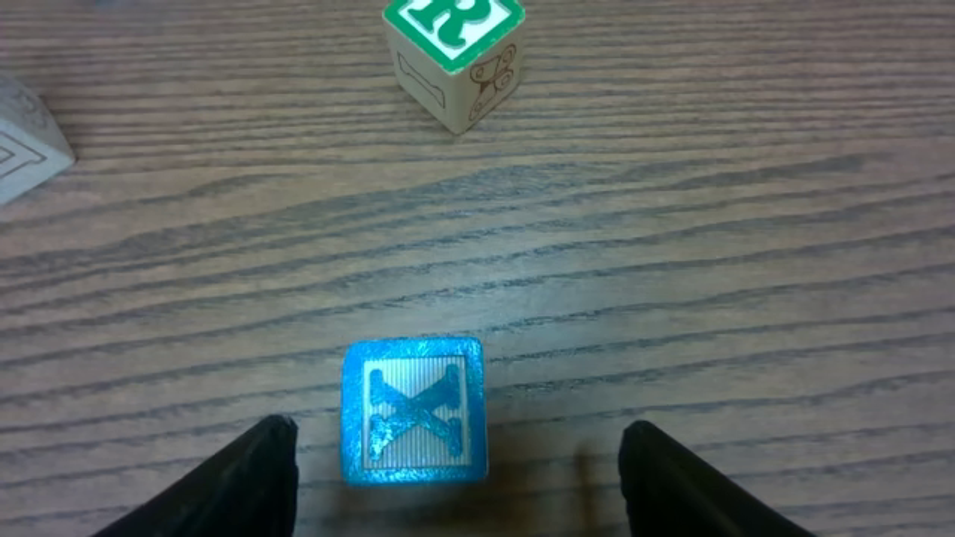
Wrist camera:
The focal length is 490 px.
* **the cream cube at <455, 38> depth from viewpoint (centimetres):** 12.9
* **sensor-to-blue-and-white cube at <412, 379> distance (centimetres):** 10.4
